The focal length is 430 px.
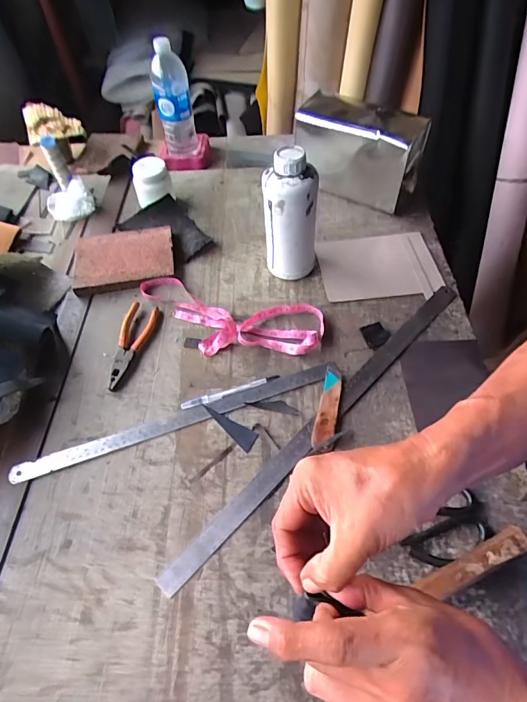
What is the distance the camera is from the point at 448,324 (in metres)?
0.70

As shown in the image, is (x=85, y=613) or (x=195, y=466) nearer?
(x=85, y=613)

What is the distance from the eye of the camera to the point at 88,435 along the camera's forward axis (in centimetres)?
61.5

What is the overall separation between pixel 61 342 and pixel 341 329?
1.549 ft

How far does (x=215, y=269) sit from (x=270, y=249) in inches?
4.68

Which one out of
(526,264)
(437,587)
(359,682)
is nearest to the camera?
(359,682)

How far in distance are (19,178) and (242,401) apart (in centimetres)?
81.8

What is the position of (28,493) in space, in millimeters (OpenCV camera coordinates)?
(-313, 189, 565)

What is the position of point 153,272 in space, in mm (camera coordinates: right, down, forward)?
(-203, -146, 787)

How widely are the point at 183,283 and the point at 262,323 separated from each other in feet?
0.58

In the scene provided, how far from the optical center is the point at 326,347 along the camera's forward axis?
0.69m

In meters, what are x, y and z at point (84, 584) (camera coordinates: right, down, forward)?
(-0.208, 0.271, 0.495)

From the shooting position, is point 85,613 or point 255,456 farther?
point 255,456

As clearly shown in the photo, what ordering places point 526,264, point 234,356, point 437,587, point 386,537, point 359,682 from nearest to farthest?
1. point 359,682
2. point 386,537
3. point 437,587
4. point 234,356
5. point 526,264

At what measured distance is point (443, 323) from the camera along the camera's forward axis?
697mm

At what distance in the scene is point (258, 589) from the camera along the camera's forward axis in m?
0.48

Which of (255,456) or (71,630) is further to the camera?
(255,456)

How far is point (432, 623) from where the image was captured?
0.719 feet

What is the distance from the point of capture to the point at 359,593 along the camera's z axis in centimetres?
27.1

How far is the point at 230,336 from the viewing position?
0.69 m

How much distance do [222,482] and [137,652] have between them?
0.20 m

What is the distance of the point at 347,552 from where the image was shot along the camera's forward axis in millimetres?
253

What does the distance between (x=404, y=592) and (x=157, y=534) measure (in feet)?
1.16
